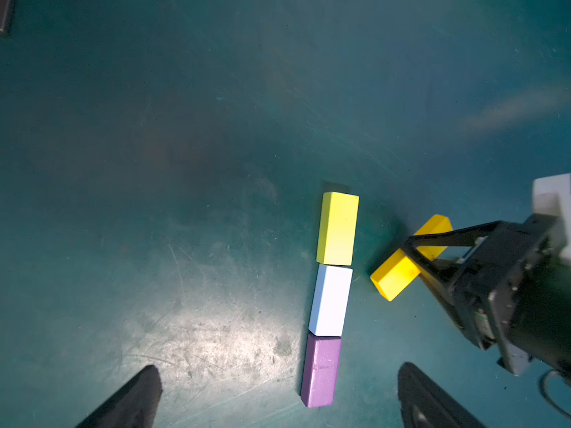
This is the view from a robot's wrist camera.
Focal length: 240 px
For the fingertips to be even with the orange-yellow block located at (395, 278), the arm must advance 4.6 inches.
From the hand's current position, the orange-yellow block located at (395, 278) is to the right.
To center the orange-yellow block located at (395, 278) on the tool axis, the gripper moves 4.3 inches right and 2.1 inches down.
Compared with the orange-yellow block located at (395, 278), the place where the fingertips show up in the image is lower.
